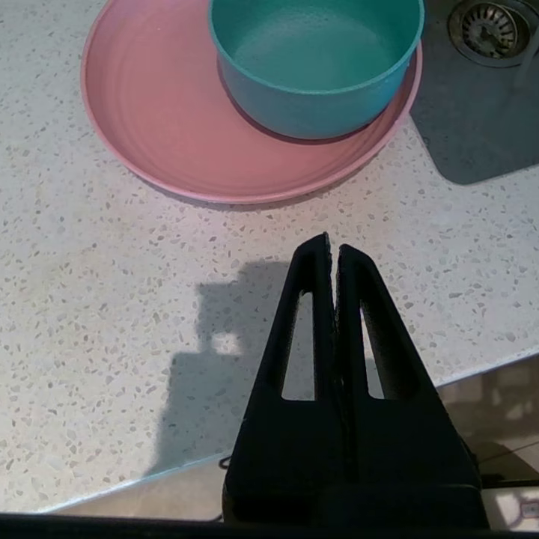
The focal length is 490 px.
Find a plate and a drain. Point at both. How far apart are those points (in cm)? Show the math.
Plate: at (171, 124), depth ≈ 29.7 cm
Drain: at (491, 27), depth ≈ 32.0 cm
Gap in the image plane ≈ 21.8 cm
Depth gap = 32.0 - 29.7 = 2.3 cm
Distance = √(gap in the image plane² + depth gap²) = √(21.8² + 2.3²) = 21.9 cm
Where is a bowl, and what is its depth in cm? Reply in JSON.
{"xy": [314, 55], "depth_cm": 30.2}
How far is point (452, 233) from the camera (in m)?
0.273
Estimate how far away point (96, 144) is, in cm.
30.9
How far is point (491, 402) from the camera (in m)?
1.044
